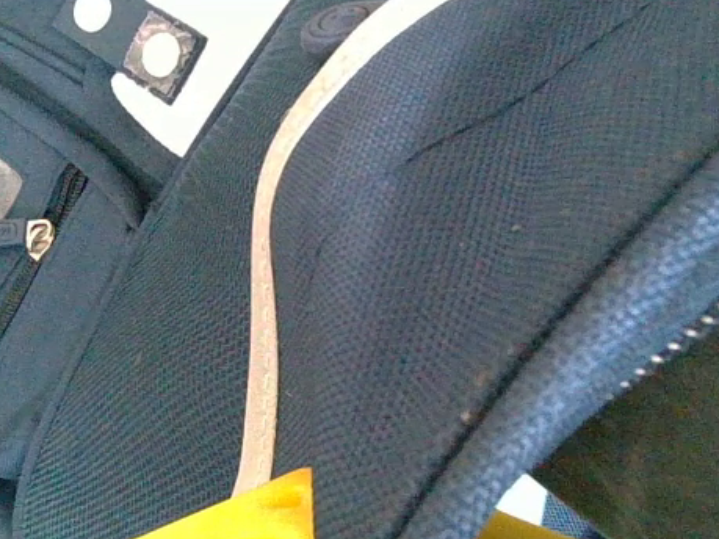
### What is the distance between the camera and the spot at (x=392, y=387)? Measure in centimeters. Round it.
7

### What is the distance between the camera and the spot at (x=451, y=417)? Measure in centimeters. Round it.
6

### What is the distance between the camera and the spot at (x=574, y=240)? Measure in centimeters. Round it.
6

